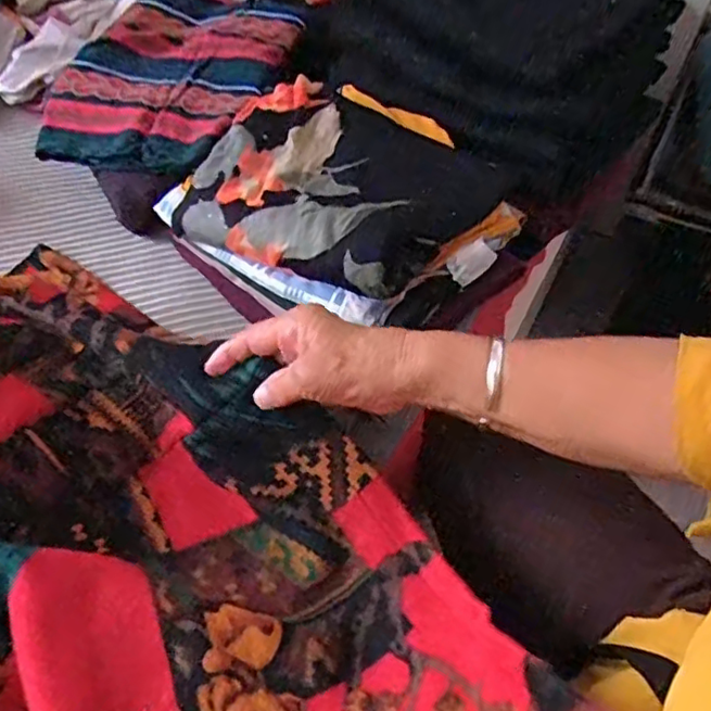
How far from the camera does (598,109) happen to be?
2.300 feet

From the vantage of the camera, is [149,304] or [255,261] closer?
[255,261]

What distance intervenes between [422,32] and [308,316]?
1.684 feet

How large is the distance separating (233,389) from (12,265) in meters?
0.31

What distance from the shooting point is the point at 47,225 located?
665 mm

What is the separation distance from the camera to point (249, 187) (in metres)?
0.53

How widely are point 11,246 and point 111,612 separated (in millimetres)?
409

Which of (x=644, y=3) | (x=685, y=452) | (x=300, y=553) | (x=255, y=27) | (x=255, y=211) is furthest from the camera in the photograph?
(x=255, y=27)

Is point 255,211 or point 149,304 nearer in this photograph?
point 255,211

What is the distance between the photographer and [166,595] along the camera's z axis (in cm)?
40.1

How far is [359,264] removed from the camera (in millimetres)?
458

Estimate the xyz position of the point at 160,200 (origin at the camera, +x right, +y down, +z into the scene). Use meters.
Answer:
(-0.180, -0.143, 0.614)

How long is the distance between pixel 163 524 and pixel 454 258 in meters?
0.29

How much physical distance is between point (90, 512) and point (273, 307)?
21.1 cm

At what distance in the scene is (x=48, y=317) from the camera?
19.41 inches

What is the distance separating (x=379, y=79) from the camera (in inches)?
33.19

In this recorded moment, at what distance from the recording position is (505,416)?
0.41 m

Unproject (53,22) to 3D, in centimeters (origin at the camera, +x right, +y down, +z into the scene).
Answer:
(-35.7, -39.4, 78.6)

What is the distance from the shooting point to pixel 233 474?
46.7 centimetres

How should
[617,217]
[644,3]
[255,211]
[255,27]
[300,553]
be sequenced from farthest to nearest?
[617,217] → [255,27] → [644,3] → [255,211] → [300,553]

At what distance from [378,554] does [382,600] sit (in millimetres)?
30

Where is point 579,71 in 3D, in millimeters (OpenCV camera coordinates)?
(229, -291, 679)

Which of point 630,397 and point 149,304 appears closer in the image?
point 630,397
